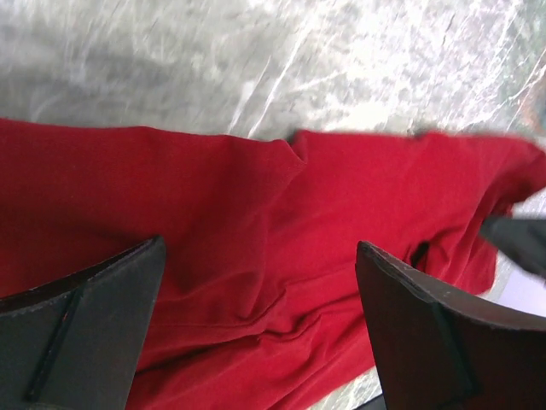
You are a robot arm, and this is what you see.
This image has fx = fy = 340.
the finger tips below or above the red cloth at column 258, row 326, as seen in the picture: above
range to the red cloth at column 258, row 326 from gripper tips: 0.072 m
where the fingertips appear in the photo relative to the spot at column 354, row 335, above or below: above
